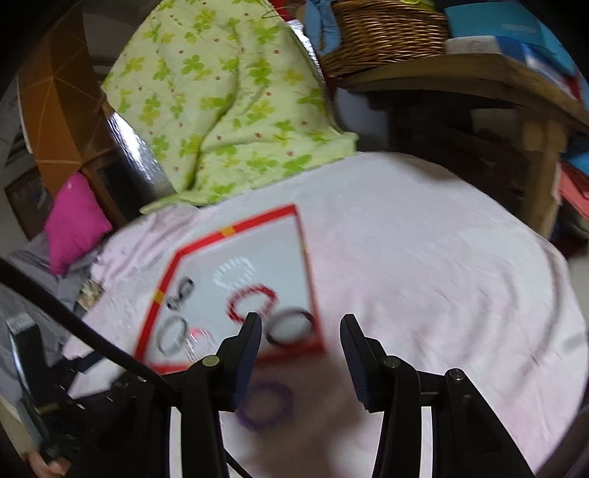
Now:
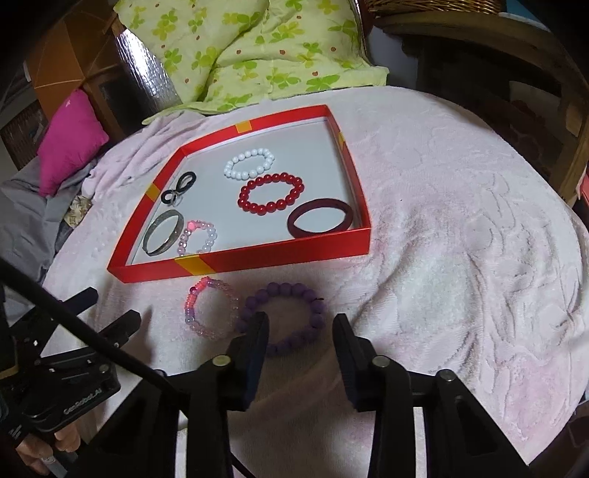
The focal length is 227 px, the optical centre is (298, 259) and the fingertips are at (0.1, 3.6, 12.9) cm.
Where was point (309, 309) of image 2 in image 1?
[284, 401]
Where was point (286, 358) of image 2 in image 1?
[270, 430]
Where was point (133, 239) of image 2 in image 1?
[148, 339]
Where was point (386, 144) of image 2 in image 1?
[349, 235]
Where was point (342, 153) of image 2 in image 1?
[305, 259]
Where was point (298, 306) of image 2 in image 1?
[276, 400]
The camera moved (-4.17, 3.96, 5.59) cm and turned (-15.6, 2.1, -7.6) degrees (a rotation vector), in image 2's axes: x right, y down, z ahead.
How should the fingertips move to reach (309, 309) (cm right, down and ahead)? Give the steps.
Match in image 1: (284, 401)
Lens distortion: too large to triangulate
Estimated depth ≈ 15.0 cm
Right of the camera = (x - centre x) · depth / focal length = (309 - 298) · 15.0 / 227 = 0.7 cm
Down from the camera = (y - centre y) · depth / focal length = (309 - 259) · 15.0 / 227 = 3.3 cm
Offset = (right, down, depth) - fingertips = (0.7, 3.3, 15.0) - (0.1, 3.6, 12.9) = (0.6, -0.3, 2.1) cm
If I closed now, would that point be between the fingertips? no
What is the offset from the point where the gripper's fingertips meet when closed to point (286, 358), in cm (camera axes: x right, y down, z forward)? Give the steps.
Match in image 1: (270, 430)
Lens distortion: too large to triangulate
Estimated depth ≈ 13.4 cm
Right of the camera ≈ -0.8 cm
Down from the camera ≈ 6.3 cm
Offset = (right, down, depth) - fingertips = (-0.8, 6.3, 13.4) - (0.1, 3.6, 12.9) = (-0.9, 2.7, 0.5) cm
If I closed now, would that point be between the fingertips? no
